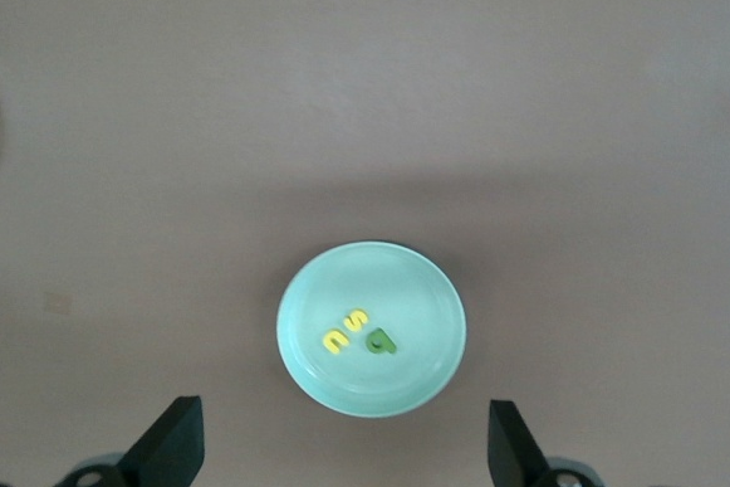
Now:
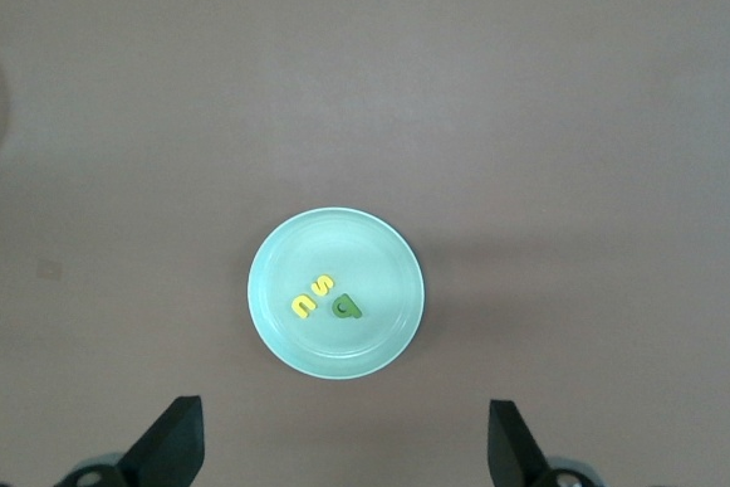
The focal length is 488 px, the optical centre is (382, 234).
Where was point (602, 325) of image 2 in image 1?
[646, 358]
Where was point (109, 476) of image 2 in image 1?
on the gripper
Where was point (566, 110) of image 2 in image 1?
[621, 135]
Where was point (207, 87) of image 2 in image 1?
[228, 107]
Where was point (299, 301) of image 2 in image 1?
[331, 336]
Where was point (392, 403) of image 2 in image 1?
[427, 436]
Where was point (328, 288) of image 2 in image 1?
[362, 324]
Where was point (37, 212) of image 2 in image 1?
[41, 242]
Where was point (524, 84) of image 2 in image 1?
[578, 107]
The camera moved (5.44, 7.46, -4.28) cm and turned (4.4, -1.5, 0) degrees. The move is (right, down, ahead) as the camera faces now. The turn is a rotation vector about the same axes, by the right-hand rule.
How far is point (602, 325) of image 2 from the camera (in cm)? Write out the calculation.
In image 1: (646, 358)
Lens distortion: small
Corrected for the turn = (646, 358) rotated by (-4.4, 1.5, 0) degrees = (669, 401)
Shift in y = 401 - 325 = 76 px
Pixels from centre = 401 - 234 = 167 px
Depth = (focal length * move down - pixels from centre * move ahead) / shift = (488 * 7.46 - 167 * (-4.28)) / 76 = (3640.48 - (-714.76)) / 76 = 4355.24 / 76 = 57.3 cm
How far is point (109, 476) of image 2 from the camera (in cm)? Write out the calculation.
In image 1: it moves with the camera, so can't triangulate
Depth by eye ≈ 10.8 cm
